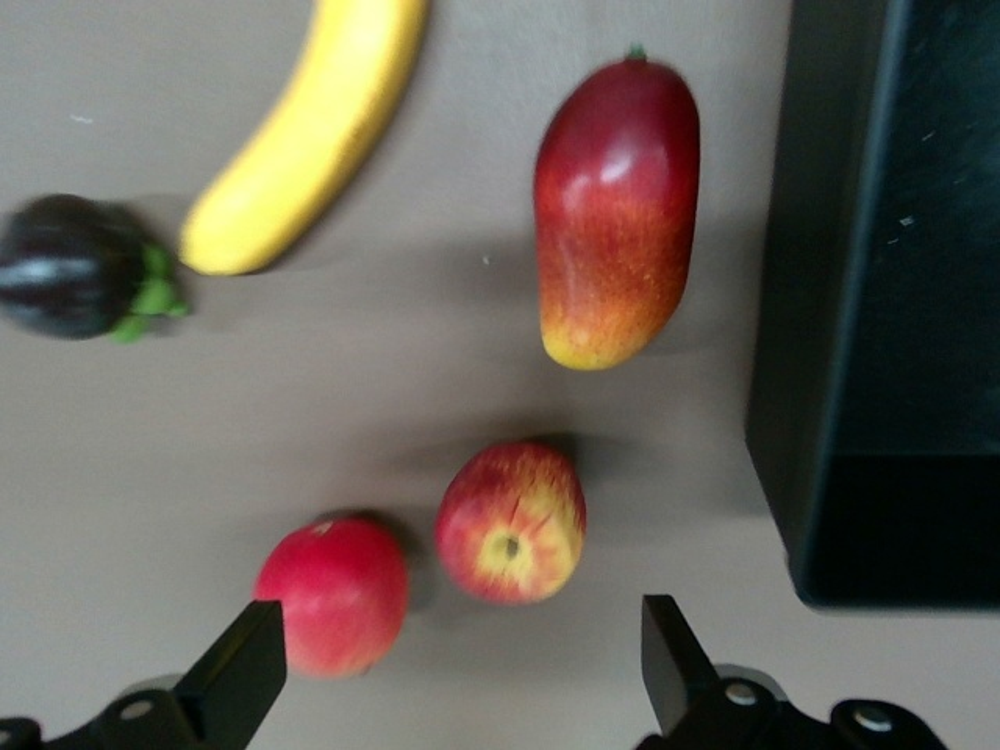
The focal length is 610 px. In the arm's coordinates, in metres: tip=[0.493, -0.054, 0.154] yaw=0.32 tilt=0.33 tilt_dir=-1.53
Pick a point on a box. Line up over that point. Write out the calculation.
Box: at (891, 299)
Spot straight below the gripper: (511, 386)
Gap right in the picture ≈ 0.174 m
Gap up in the picture ≈ 0.046 m
Picture right, in the arm's axes = (cos(yaw), sin(yaw)) = (cos(0.32), sin(0.32)) = (0.949, 0.315)
Picture up, in the arm's axes = (-sin(yaw), cos(yaw)) = (-0.315, 0.949)
Move = gap right · picture right + gap up · picture up = 0.174 · (0.949, 0.315) + 0.046 · (-0.315, 0.949) = (0.151, 0.098) m
Target = tip + move = (0.493, -0.054) + (0.151, 0.098) = (0.644, 0.044) m
Length of the move = √(0.151² + 0.098²) = 0.180 m
Lined up before the move (within 0.02 m)? 0.180 ≥ 0.02, so no
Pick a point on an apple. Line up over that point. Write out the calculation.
Apple: at (511, 524)
Spot straight below the gripper: (511, 386)
Gap right in the picture ≈ 0.005 m
Gap up in the picture ≈ -0.036 m
Picture right, in the arm's axes = (cos(yaw), sin(yaw)) = (cos(0.32), sin(0.32)) = (0.949, 0.315)
Picture up, in the arm's axes = (-sin(yaw), cos(yaw)) = (-0.315, 0.949)
Move = gap right · picture right + gap up · picture up = 0.005 · (0.949, 0.315) + (-0.036) · (-0.315, 0.949) = (0.016, -0.033) m
Target = tip + move = (0.493, -0.054) + (0.016, -0.033) = (0.509, -0.087) m
Length of the move = √(0.016² + (-0.033)²) = 0.037 m
Lined up before the move (within 0.02 m)? 0.037 ≥ 0.02, so no
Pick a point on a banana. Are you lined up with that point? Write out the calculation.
Banana: at (308, 136)
Spot straight below the gripper: (511, 386)
Gap right in the picture ≈ -0.073 m
Gap up in the picture ≈ 0.119 m
Picture right, in the arm's axes = (cos(yaw), sin(yaw)) = (cos(0.32), sin(0.32)) = (0.949, 0.315)
Picture up, in the arm's axes = (-sin(yaw), cos(yaw)) = (-0.315, 0.949)
Move = gap right · picture right + gap up · picture up = -0.073 · (0.949, 0.315) + 0.119 · (-0.315, 0.949) = (-0.107, 0.090) m
Target = tip + move = (0.493, -0.054) + (-0.107, 0.090) = (0.386, 0.036) m
Length of the move = √((-0.107)² + 0.090²) = 0.140 m
Lined up (within 0.02 m)? 0.140 ≥ 0.02, so no
